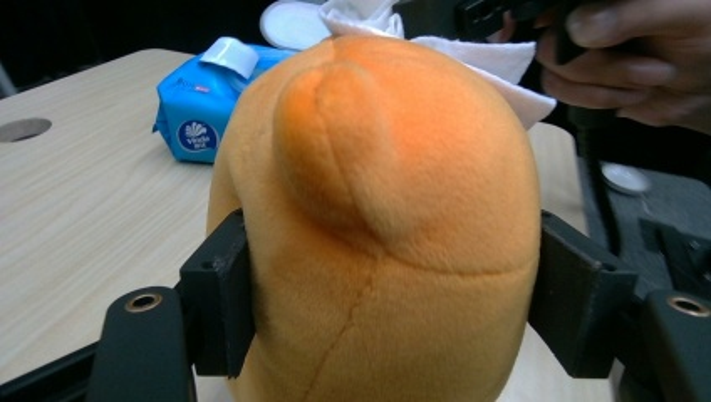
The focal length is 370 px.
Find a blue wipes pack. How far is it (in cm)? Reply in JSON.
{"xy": [200, 89], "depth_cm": 29.8}
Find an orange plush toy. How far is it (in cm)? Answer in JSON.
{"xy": [376, 168], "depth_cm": 6.0}
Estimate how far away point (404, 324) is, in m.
0.065
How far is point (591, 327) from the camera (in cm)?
6.9
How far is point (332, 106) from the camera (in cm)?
6.2
